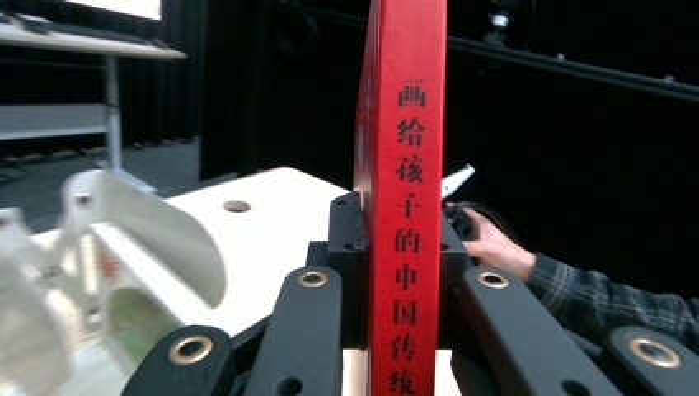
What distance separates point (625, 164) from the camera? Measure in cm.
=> Estimated at 117.5 centimeters.
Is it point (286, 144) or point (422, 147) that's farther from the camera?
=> Looks like point (286, 144).
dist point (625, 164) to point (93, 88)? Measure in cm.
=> Roughly 250.3 centimeters.
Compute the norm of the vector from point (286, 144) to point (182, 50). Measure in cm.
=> 122.3 centimeters or so.
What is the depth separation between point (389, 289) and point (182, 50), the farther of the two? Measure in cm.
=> Just about 235.8 centimeters.
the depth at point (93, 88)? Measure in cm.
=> Roughly 195.4 centimeters from the viewpoint.
